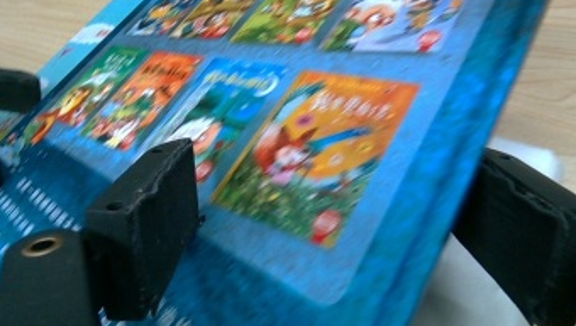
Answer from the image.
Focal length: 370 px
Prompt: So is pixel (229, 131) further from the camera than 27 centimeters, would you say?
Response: No

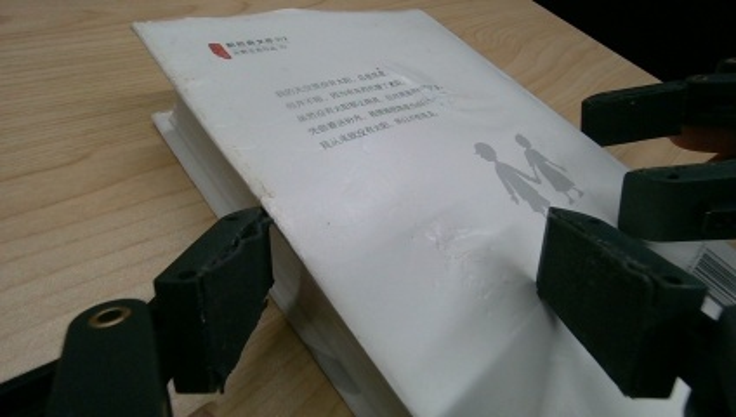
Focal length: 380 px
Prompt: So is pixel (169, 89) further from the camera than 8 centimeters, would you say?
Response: Yes

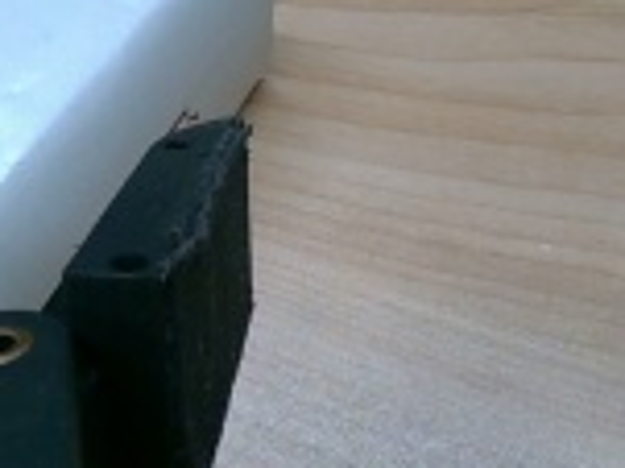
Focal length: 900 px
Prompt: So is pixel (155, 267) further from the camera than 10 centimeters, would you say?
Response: No

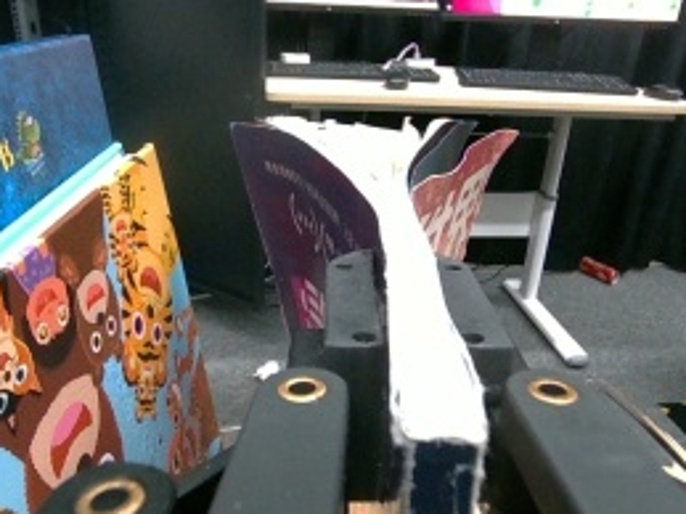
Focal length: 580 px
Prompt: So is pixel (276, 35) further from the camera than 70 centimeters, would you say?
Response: Yes

